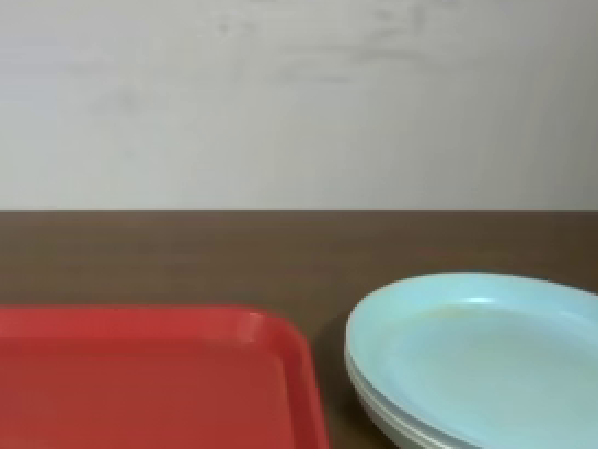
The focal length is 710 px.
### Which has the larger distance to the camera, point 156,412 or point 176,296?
The more distant is point 176,296.

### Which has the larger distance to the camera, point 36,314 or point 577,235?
The more distant is point 577,235.

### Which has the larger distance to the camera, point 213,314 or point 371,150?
The more distant is point 371,150.

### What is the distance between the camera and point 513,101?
0.617 meters or so.

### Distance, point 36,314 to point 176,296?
Close to 0.099 meters.

